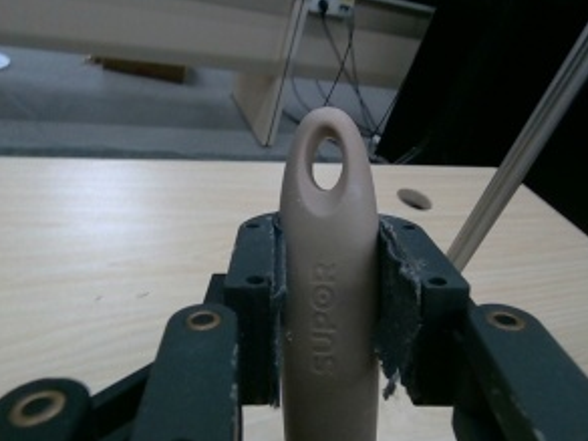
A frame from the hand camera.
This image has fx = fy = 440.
whats closer to the camera the spot at pixel <335, 79> or the spot at pixel <365, 411>
a) the spot at pixel <365, 411>
b) the spot at pixel <335, 79>
a) the spot at pixel <365, 411>
Now find how far the handle seen at <329, 280> is from the spot at pixel <335, 79>.
a) 73 in
b) 140 in
a) 73 in
Of the handle seen at <329, 280> and the spot at pixel <65, 210>, which one is farther from the camera?
a) the handle seen at <329, 280>
b) the spot at pixel <65, 210>
b) the spot at pixel <65, 210>
What depth would a depth sensor at the camera report for the spot at pixel <482, 435>? In inches, please. Round it.
3 in.
Find the distance between the spot at pixel <311, 87> and the camera.
a) 91 in
b) 330 in
c) 48 in
d) 173 in
a) 91 in
